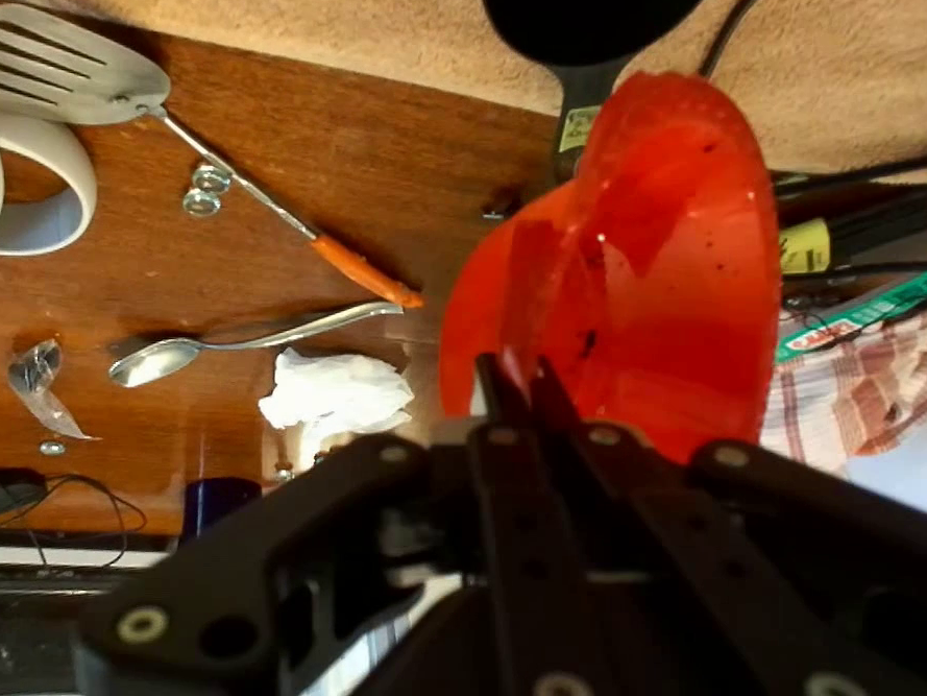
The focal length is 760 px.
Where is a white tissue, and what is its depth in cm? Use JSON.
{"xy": [345, 394], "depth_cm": 59.1}
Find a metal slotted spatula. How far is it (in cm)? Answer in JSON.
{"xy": [30, 66], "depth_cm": 29.3}
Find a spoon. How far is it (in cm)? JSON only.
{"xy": [150, 363], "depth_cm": 53.6}
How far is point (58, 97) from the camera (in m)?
0.320
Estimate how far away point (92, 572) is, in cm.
90.7
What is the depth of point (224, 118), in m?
0.359
